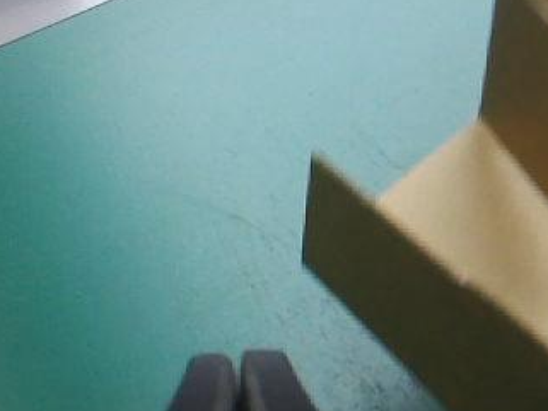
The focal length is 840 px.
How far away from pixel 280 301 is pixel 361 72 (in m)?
0.183

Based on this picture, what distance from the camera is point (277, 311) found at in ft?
1.552

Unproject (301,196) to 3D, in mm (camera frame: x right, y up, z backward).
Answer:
(17, 5, -518)

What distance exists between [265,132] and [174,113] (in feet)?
0.227

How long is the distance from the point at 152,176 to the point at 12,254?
3.99 inches

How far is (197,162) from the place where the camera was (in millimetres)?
548

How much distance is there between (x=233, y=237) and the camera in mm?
508

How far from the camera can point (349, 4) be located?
2.028ft

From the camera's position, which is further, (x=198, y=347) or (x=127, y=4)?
(x=127, y=4)

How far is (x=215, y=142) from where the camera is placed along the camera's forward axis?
0.557m

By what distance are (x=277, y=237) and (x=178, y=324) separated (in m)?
0.079

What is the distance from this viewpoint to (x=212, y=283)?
1.609ft

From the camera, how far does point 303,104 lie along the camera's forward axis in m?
0.564

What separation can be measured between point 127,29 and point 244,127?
14.9 centimetres

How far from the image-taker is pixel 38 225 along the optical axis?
0.537 meters

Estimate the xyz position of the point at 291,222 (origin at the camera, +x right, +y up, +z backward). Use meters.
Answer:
(0.010, -0.010, -0.507)

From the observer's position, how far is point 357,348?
452 mm

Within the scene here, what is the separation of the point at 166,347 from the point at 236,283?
5.4 cm

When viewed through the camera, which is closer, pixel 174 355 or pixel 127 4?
pixel 174 355

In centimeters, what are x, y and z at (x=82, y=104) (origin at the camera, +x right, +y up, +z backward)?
(-13.7, 7.3, -59.9)
